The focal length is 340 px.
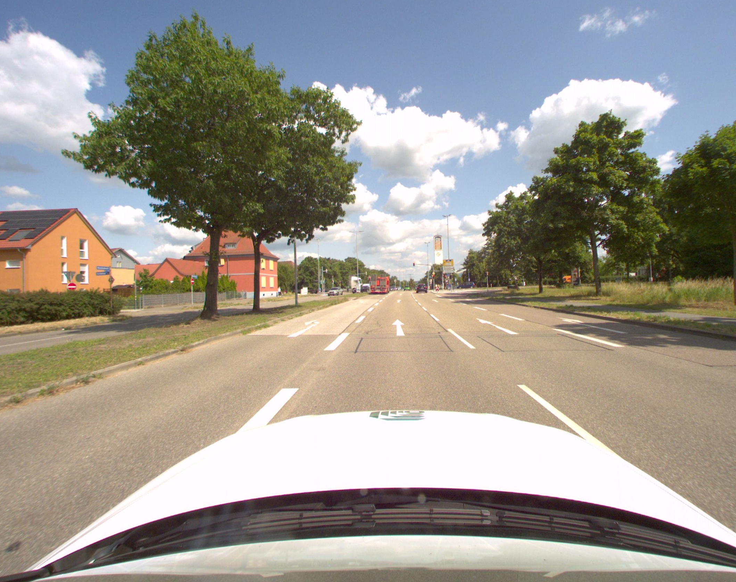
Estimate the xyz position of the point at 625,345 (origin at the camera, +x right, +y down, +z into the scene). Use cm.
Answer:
(638, 133, 789)

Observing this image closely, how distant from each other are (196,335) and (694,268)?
41.2 metres

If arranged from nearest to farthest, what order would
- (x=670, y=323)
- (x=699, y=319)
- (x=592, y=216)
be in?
(x=670, y=323) < (x=699, y=319) < (x=592, y=216)

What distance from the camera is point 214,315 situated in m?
15.3

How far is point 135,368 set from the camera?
22.2ft

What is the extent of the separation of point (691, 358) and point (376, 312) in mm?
14272

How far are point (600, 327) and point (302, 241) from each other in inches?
701

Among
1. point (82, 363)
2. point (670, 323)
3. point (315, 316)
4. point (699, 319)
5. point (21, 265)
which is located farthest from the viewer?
point (21, 265)

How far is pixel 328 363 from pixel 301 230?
47.8 ft

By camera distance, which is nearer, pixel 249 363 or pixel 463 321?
pixel 249 363

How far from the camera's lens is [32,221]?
129ft

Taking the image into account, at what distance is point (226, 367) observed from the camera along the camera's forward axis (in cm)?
664

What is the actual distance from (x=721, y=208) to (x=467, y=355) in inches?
669

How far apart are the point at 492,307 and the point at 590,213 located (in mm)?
9343

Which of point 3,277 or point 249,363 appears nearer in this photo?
point 249,363

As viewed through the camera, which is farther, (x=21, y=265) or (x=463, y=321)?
(x=21, y=265)

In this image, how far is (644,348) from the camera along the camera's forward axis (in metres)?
7.49

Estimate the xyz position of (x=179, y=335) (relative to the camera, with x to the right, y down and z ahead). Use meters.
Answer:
(-5.51, 1.29, 10.40)

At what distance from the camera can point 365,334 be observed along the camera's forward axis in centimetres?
1077

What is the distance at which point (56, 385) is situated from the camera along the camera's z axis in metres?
5.27

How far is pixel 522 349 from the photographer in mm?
7736

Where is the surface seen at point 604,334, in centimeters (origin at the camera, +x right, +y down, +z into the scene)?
(718, 129, 971)

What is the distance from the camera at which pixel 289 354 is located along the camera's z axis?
7802 millimetres
